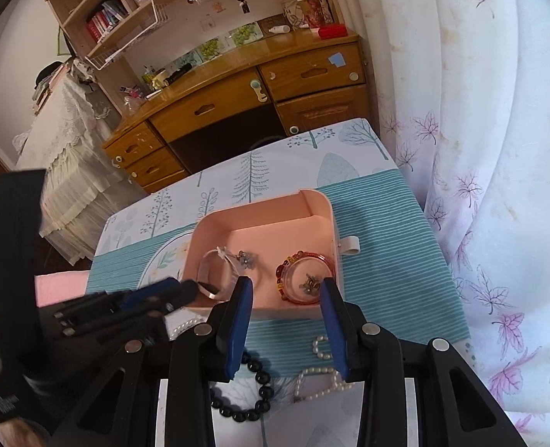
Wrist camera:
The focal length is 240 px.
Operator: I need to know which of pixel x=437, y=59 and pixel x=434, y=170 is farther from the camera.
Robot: pixel x=434, y=170
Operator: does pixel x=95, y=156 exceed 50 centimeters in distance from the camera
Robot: yes
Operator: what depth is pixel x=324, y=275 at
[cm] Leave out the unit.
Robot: 24.4
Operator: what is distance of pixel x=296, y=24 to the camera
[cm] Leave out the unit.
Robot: 80.7
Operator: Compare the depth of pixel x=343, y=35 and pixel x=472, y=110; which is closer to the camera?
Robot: pixel x=472, y=110
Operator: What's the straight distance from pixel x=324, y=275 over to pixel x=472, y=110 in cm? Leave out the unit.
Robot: 31.2
